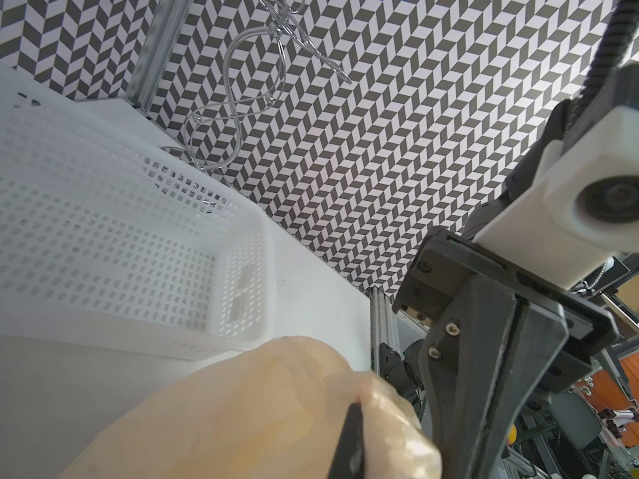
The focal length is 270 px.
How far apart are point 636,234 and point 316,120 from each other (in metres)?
0.62

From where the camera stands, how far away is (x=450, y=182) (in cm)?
64.5

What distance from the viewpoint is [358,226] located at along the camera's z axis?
28.62 inches

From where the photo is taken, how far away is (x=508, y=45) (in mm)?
512

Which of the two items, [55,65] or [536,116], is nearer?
[55,65]

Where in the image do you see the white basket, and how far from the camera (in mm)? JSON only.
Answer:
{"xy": [270, 286], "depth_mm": 386}

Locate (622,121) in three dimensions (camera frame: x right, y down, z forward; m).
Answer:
(0.086, -0.032, 0.070)

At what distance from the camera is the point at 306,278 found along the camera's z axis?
0.62 metres

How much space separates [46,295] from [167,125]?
47.6 centimetres

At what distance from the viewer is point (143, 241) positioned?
0.43 m

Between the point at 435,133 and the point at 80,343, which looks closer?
the point at 80,343

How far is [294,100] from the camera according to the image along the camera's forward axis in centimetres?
61.9

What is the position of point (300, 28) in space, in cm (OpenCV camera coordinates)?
(-3.3, -38.9, 55.7)

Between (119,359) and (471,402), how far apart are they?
1.162ft

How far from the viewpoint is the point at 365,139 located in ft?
2.07

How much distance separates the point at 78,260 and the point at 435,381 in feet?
1.41

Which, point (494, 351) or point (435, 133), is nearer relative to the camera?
point (494, 351)

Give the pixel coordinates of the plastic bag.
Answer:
(255, 414)

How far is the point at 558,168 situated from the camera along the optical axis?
87 mm
